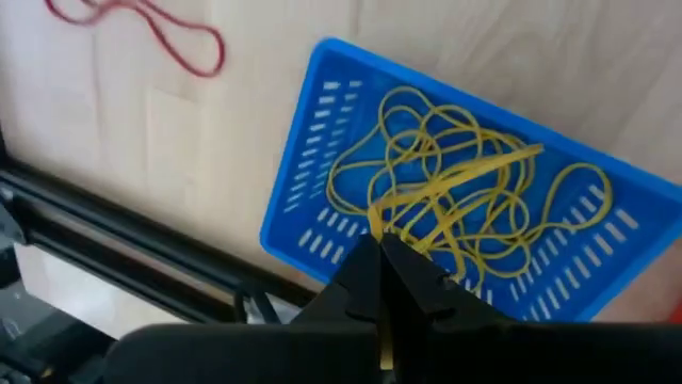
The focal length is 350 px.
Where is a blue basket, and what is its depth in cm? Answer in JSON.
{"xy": [319, 230], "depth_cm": 20.7}
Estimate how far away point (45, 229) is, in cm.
32.1
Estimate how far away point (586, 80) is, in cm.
16.1
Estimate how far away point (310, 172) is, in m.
0.189
